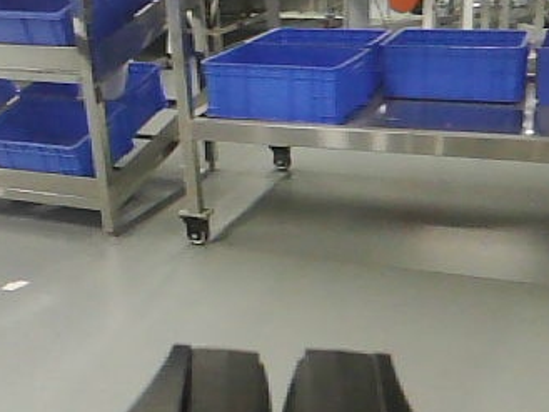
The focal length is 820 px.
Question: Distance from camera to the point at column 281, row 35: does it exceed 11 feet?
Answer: No.

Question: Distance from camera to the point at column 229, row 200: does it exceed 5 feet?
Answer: Yes.

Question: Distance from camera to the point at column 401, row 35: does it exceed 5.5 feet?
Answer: Yes.

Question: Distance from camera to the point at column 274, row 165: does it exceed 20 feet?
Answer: No.

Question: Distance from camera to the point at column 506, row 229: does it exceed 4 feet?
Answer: Yes.

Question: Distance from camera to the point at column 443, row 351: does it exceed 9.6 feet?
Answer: No.

